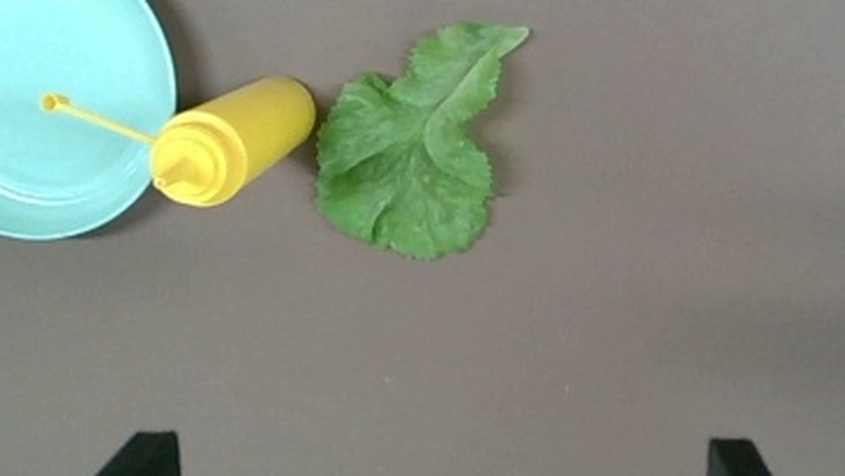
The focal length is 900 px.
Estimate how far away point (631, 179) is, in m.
0.56
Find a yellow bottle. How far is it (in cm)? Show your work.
Position in the image: (220, 142)
Opposite edges: (212, 100), (251, 178)
Size in the image = √((251 − 212)² + (178 − 100)²) = 87 px
Real size ≈ 4.4 cm
Depth = focal length × real size ÷ size in the image = 900 × 4.4 ÷ 87 = 45.5 cm
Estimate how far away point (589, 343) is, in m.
0.59
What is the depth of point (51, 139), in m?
0.58
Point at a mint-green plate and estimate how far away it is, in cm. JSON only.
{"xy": [1, 15], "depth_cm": 56.2}
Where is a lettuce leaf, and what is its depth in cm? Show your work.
Position in the image: (405, 186)
Opposite edges: (388, 247), (434, 33)
Size in the image = √((434 − 388)² + (247 − 33)²) = 219 px
Real size ≈ 14.1 cm
Depth = focal length × real size ÷ size in the image = 900 × 14.1 ÷ 219 = 57.9 cm
